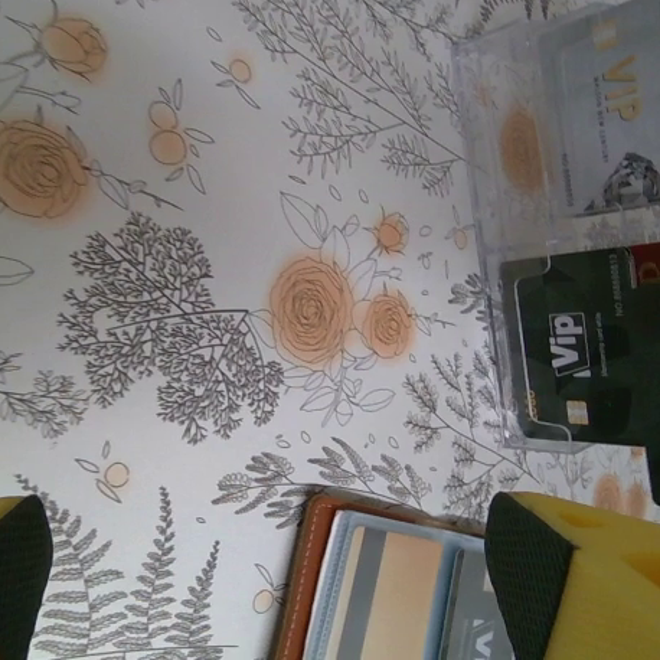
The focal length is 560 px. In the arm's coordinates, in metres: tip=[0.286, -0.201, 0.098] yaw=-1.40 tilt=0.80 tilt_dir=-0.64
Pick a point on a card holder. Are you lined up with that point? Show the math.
Card holder: pixel (395, 590)
Where the gripper would land if it went straight down: (91, 452)
Gap right in the picture ~ 0.115 m
Gap up in the picture ~ -0.064 m
Picture right, in the arm's axes = (cos(yaw), sin(yaw)) = (cos(-1.40), sin(-1.40)) = (0.170, -0.985)
Picture up, in the arm's axes = (-sin(yaw), cos(yaw)) = (0.985, 0.170)
Move = gap right * picture right + gap up * picture up = 0.115 * (0.170, -0.985) + (-0.064) * (0.985, 0.170) = (-0.043, -0.124) m
Target = tip + move = (0.286, -0.201) + (-0.043, -0.124) = (0.243, -0.325) m
Length of the move = sqrt((-0.043)**2 + (-0.124)**2) = 0.131 m
Lined up (within 0.02 m)? 0.131 >= 0.02, so no
